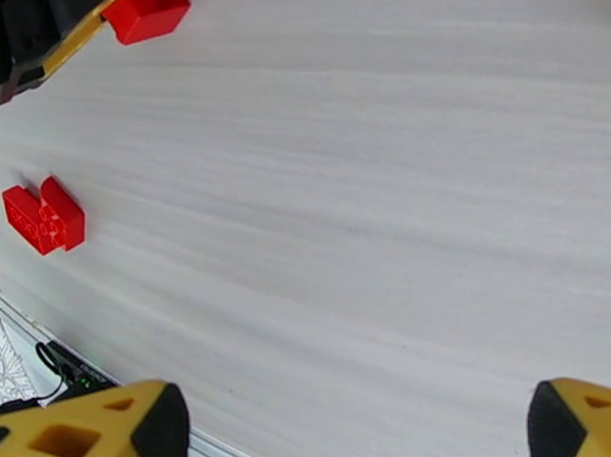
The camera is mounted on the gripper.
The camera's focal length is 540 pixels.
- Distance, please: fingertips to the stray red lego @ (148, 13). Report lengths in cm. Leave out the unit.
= 18.1
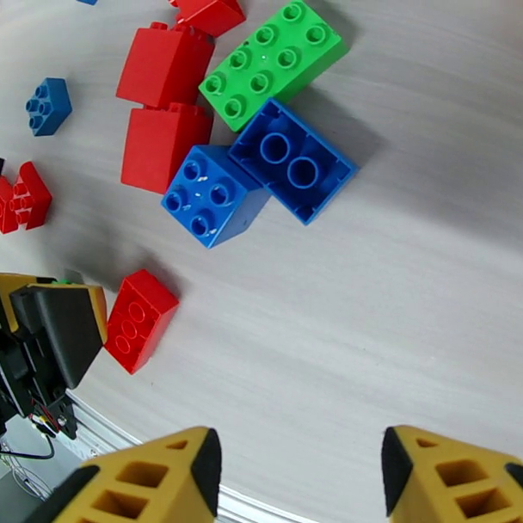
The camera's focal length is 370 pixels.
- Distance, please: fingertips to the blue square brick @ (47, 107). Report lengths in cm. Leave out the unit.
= 25.3
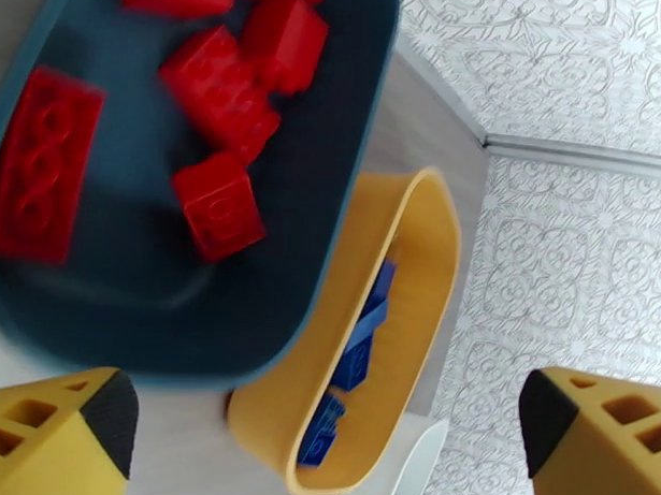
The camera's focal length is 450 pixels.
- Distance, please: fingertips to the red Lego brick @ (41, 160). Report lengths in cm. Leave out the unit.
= 12.1
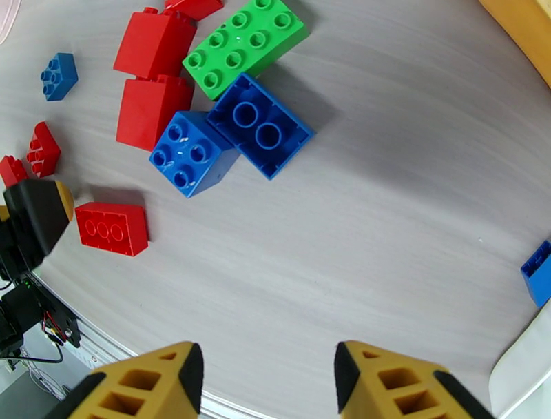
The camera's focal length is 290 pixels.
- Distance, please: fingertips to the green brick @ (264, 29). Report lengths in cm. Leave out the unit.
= 14.3
